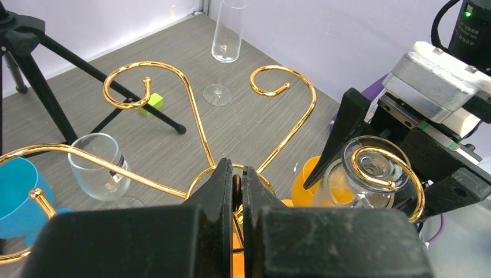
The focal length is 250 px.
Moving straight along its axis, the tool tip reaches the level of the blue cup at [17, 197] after 2.9 inches.
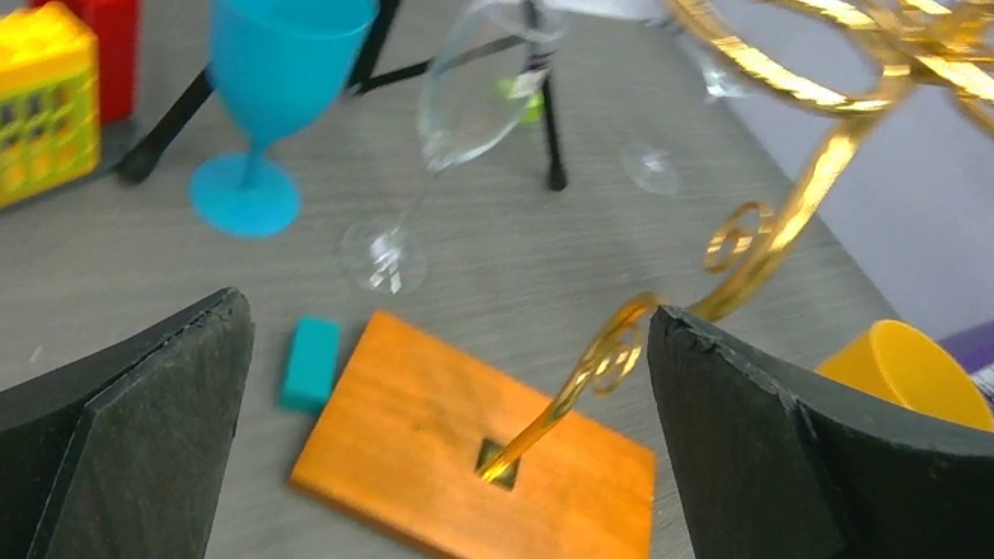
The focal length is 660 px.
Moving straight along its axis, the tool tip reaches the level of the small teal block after 4.0 inches.
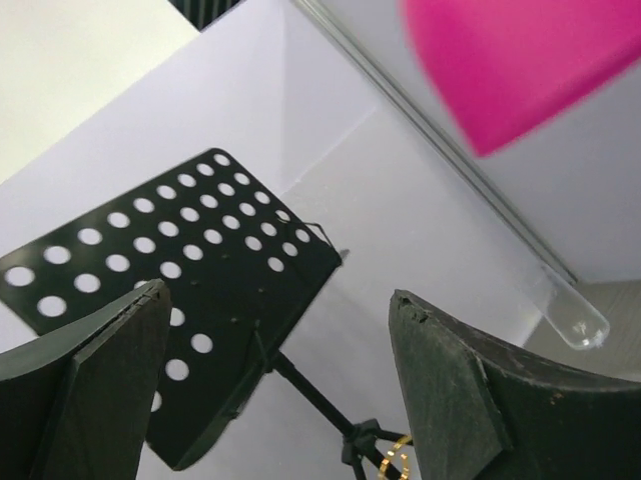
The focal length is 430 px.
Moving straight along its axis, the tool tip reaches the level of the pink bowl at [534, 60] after 2.1 inches.
